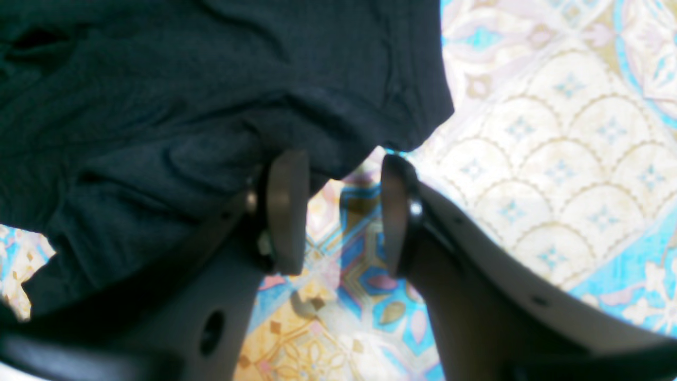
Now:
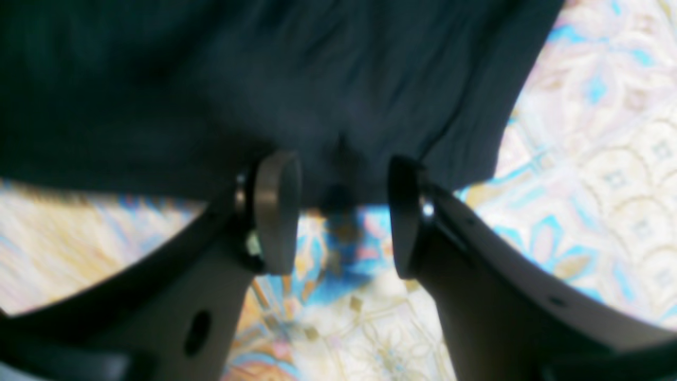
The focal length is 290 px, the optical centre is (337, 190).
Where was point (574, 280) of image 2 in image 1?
hidden
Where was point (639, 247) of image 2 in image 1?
[517, 234]
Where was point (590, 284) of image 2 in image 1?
hidden
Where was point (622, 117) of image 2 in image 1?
[473, 111]
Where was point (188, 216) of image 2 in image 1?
hidden
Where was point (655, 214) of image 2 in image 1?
[525, 198]
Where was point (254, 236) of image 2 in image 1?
on the gripper
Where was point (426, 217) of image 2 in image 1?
on the gripper
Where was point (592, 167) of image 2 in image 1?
[455, 166]
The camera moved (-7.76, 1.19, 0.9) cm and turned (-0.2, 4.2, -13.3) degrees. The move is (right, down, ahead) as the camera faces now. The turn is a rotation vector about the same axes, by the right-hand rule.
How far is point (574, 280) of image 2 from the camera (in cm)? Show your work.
Same point in image 1: hidden, so can't triangulate
Depth ≈ 14.6 cm
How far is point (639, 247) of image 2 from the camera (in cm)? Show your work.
Same point in image 1: (517, 234)
Lens distortion: small
Corrected for the turn = (517, 234) rotated by (0.2, -4.2, 13.3) degrees = (475, 267)
Shift in x = 475 − 639 = -164 px
Pixels from centre = 475 − 337 = 138 px
Depth = (focal length × move right − pixels from centre × move ahead) ÷ shift = (290 × (-7.76) − 138 × 0.9) ÷ (-164) = (-2250.4 − 124.2) ÷ (-164) = -2374.6 ÷ (-164) = 14.5 cm
